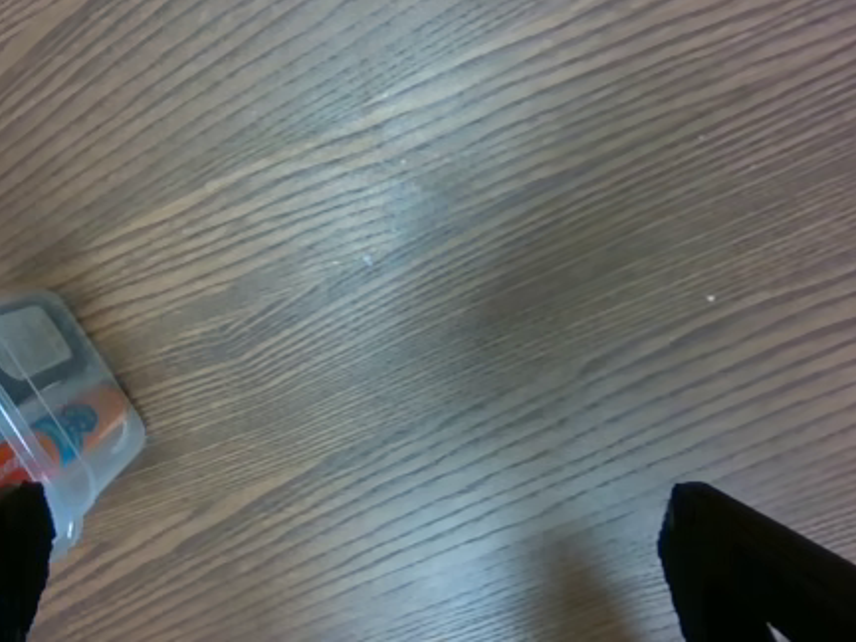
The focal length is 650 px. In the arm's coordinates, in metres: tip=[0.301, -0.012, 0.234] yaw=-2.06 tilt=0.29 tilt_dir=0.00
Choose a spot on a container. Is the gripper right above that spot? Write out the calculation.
Container: pixel (16, 345)
Spot straight below the gripper: (415, 268)
Error right in the picture ~ -0.189 m
Error up in the picture ~ -0.034 m
Picture right, in the arm's axes = (cos(yaw), sin(yaw)) = (cos(-2.06), sin(-2.06)) = (-0.470, -0.883)
Picture up, in the arm's axes = (-sin(yaw), cos(yaw)) = (0.883, -0.470)
Move = error right * picture right + error up * picture up = -0.189 * (-0.470, -0.883) + (-0.034) * (0.883, -0.470) = (0.059, 0.183) m
Goal = tip + move = (0.301, -0.012) + (0.059, 0.183) = (0.360, 0.171) m
Distance to move = sqrt(0.059**2 + 0.183**2) = 0.192 m
Lined up (within 0.02 m)? 0.192 >= 0.02, so no
